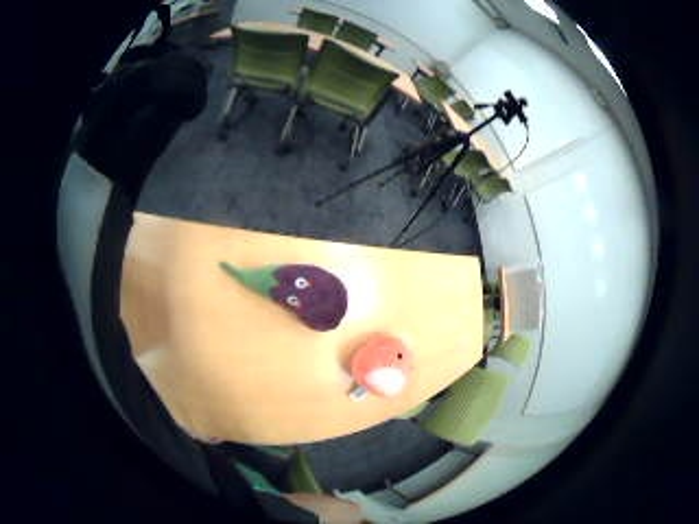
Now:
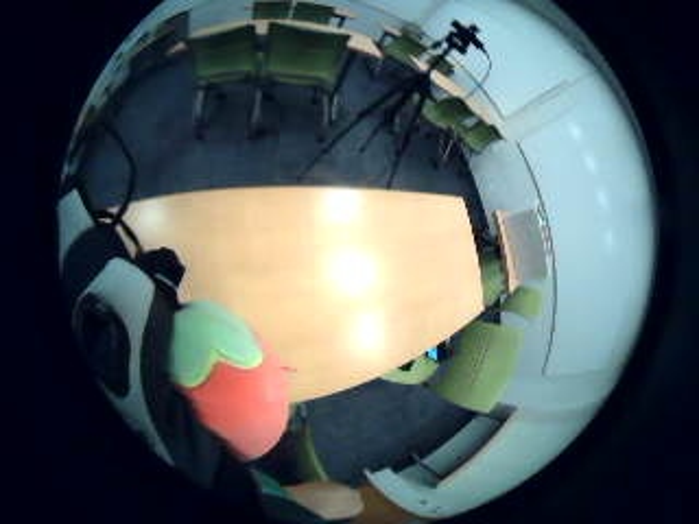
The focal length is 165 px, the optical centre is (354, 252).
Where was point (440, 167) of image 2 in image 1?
[449, 210]
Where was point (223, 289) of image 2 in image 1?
[262, 347]
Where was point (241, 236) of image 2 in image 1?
hidden
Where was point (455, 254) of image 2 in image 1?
[466, 315]
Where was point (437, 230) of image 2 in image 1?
[456, 294]
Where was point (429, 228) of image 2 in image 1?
[450, 292]
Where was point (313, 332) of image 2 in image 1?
[345, 390]
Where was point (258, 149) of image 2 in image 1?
[281, 166]
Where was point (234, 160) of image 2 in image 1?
[255, 172]
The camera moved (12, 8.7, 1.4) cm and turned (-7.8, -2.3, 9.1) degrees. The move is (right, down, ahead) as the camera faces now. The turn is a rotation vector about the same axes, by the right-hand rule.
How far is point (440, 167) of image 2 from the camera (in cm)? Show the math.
Same point in image 1: (449, 210)
Lens distortion: too large to triangulate
Estimated depth ≈ 183.6 cm
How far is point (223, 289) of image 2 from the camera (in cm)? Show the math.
Same point in image 1: (262, 347)
Lens distortion: too large to triangulate
Estimated depth ≈ 25.4 cm
